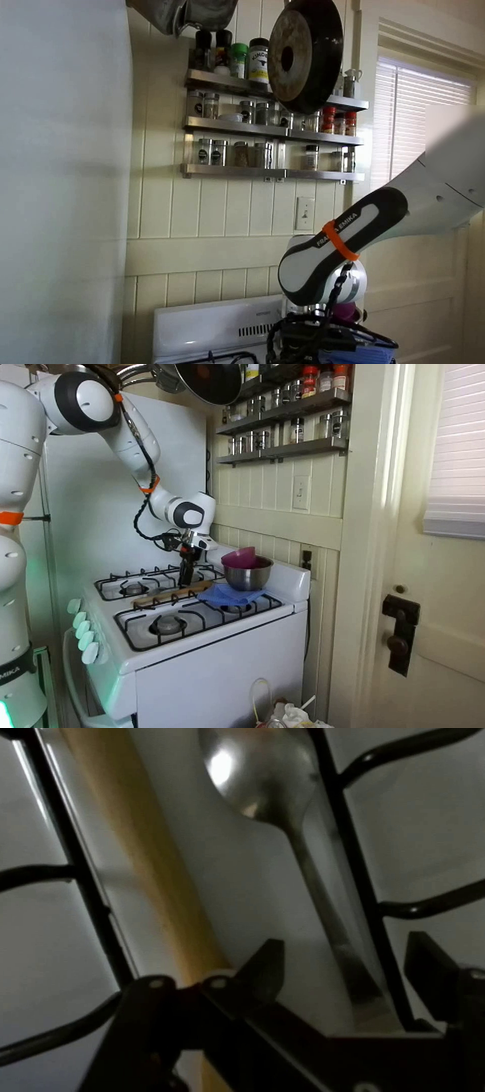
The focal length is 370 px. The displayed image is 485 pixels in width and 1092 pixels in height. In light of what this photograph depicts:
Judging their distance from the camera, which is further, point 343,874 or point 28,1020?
point 28,1020

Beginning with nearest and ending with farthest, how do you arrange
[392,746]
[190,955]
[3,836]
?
[392,746], [190,955], [3,836]

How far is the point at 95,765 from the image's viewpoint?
0.471ft

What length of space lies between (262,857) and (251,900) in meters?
0.02

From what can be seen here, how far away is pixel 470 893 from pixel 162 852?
0.398 ft

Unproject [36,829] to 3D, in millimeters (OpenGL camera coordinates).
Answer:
(-94, 37, -179)

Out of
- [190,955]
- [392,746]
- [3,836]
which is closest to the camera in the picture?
[392,746]

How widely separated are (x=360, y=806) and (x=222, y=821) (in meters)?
0.07

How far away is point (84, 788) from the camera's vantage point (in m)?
0.15

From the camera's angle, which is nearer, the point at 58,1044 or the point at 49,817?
the point at 58,1044

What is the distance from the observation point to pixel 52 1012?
7.49 inches

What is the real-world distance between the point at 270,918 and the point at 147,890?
52mm

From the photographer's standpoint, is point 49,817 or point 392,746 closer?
point 392,746

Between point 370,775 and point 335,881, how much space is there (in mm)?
59

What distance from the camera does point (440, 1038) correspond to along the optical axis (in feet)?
0.30

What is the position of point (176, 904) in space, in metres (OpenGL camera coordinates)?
(-0.026, 0.002, -0.150)

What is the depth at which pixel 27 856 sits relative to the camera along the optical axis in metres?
0.18

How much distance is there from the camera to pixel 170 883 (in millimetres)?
150

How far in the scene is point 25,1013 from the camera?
0.626 feet

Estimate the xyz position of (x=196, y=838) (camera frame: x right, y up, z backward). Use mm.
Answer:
(-19, 30, -157)

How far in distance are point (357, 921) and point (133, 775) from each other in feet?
0.36

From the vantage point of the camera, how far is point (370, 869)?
181 millimetres

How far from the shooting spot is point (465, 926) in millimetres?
188
